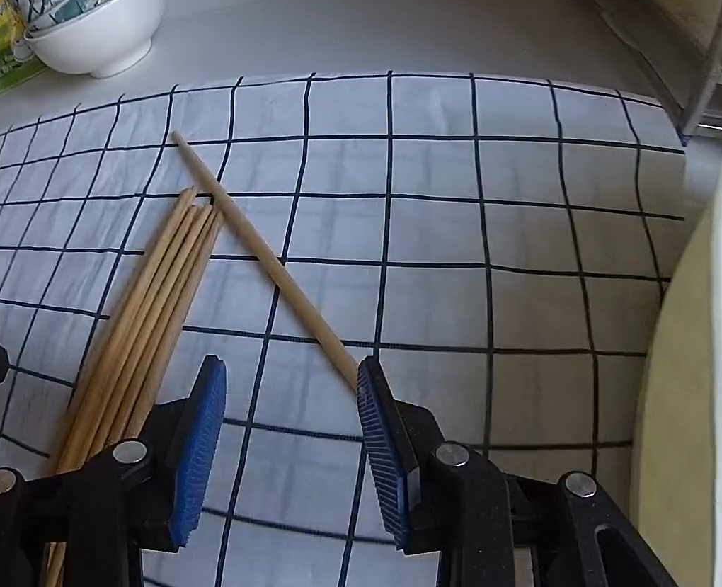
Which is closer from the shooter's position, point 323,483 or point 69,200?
point 323,483

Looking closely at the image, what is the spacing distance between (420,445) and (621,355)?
13.1cm

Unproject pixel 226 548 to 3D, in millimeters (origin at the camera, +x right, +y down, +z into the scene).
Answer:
(-48, 101, 143)

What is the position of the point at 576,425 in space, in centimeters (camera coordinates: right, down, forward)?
(8.9, 5.3, 15.5)

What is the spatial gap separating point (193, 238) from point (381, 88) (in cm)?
13.1

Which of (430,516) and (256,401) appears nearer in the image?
(430,516)

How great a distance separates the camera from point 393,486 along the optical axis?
7.8cm

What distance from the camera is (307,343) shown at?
181 millimetres

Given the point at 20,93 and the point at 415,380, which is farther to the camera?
the point at 20,93

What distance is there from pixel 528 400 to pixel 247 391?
0.377ft

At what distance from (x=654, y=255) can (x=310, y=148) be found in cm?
19.5

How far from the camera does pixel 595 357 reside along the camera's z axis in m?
0.17

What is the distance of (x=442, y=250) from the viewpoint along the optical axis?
0.20 metres

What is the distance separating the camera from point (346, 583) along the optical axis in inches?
5.36

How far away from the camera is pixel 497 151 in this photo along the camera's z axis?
0.709 ft

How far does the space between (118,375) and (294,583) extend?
11.9cm

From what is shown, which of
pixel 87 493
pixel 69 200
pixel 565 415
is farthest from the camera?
pixel 69 200

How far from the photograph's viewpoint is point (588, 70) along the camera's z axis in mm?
262

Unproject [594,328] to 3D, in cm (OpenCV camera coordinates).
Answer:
(10.4, 1.6, 17.3)

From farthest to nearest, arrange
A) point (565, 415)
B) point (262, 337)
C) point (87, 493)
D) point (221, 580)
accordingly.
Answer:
point (262, 337) → point (565, 415) → point (221, 580) → point (87, 493)

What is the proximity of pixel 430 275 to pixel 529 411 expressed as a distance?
0.07m

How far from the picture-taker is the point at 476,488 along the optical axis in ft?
0.23

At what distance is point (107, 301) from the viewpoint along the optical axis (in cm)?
19.8
